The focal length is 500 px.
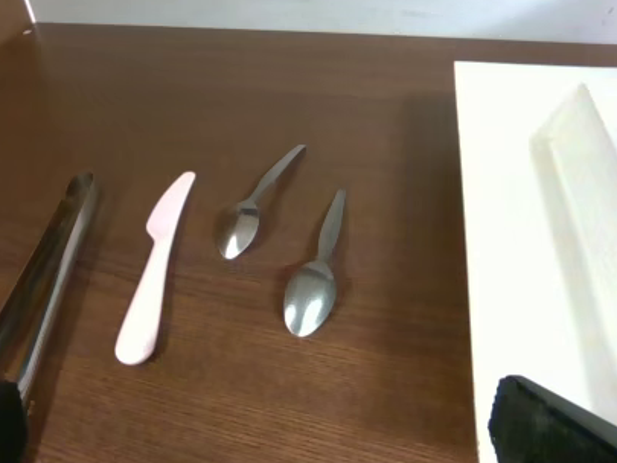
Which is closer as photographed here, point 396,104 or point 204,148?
point 204,148

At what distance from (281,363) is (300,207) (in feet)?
0.415

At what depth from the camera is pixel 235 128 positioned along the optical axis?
1.422ft

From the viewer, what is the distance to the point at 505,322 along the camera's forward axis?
27.8 cm

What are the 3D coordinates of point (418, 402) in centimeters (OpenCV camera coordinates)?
(5.2, 8.3, 24.4)

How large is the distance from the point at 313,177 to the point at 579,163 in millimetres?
180

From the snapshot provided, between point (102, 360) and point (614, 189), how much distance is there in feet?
0.997

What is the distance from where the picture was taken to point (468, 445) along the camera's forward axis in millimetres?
229

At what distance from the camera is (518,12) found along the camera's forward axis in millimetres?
534

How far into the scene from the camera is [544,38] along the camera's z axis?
21.45 inches

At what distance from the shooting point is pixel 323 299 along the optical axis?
10.84 inches

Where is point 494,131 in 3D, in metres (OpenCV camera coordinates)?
(0.146, -0.079, 0.407)

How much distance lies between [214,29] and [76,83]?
187 millimetres

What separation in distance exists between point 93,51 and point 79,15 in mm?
112

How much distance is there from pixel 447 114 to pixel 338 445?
312 mm

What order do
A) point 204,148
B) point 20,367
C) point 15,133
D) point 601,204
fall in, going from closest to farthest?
point 20,367
point 601,204
point 204,148
point 15,133

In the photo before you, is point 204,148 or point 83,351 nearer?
point 83,351

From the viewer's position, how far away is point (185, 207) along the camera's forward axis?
13.90 inches

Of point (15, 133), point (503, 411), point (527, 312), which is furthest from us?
point (15, 133)

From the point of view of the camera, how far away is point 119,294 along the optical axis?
293 millimetres

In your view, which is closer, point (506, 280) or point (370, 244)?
point (506, 280)

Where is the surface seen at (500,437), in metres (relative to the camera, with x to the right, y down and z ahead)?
(0.036, 0.039, 0.097)

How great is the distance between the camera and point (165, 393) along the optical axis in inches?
9.65
